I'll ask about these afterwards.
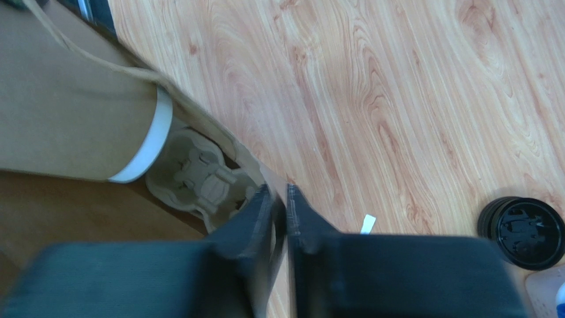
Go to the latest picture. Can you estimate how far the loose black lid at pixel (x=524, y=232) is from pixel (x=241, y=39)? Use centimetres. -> 49.2 centimetres
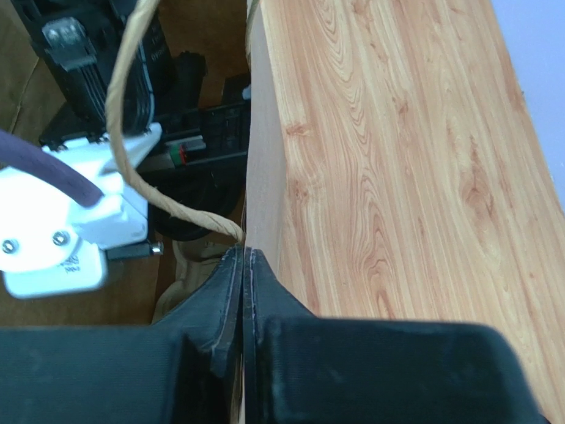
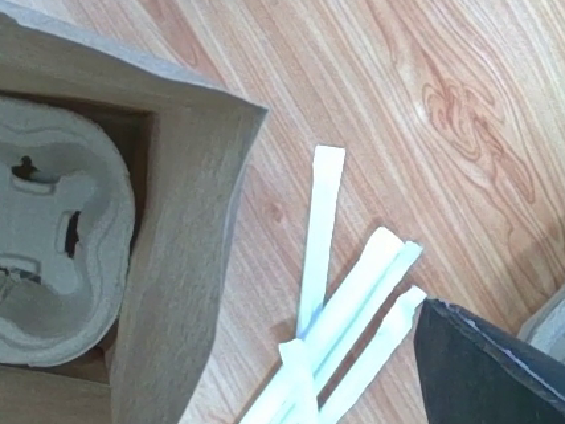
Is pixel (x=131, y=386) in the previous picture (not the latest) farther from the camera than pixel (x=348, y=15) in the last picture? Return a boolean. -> false
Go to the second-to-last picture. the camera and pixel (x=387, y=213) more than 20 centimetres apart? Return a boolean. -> true
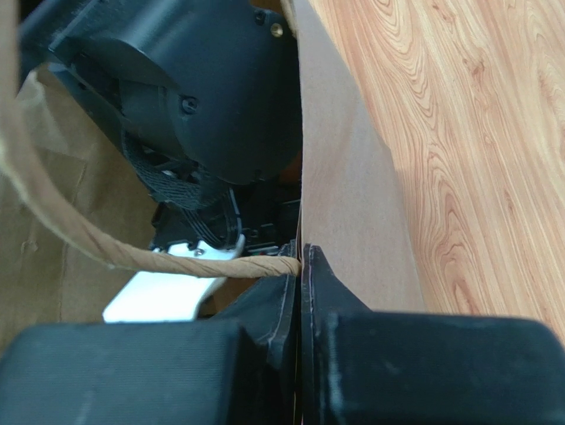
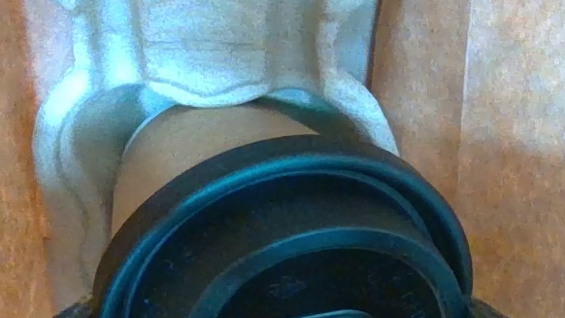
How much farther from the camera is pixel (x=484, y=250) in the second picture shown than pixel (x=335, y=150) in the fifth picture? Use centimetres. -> 46.5 centimetres
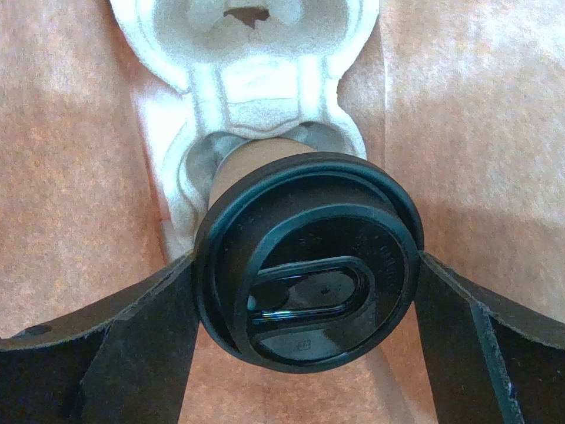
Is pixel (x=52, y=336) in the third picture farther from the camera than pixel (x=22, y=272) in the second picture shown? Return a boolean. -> true
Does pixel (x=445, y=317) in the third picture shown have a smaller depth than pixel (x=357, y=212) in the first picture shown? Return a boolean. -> true
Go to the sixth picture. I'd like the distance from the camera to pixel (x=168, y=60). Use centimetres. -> 19.9 centimetres
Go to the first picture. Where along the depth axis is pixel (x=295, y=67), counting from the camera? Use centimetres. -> 44.6 centimetres
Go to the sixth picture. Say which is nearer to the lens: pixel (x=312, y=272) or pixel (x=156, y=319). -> pixel (x=156, y=319)
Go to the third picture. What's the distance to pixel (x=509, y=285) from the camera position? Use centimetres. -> 45.8 centimetres
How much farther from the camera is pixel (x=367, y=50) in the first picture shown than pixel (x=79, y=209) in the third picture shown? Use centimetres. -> 6.2 centimetres
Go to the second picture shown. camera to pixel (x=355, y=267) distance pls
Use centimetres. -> 51.7 centimetres
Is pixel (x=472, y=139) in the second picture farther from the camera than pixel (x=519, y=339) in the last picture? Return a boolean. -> true
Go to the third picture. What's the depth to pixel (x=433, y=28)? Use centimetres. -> 43.9 centimetres
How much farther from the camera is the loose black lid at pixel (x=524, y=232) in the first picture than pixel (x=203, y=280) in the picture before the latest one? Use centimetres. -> 26.7 centimetres
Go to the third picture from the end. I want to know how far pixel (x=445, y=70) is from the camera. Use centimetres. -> 49.1 centimetres
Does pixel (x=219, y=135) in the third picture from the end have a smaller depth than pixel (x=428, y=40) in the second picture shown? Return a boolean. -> true
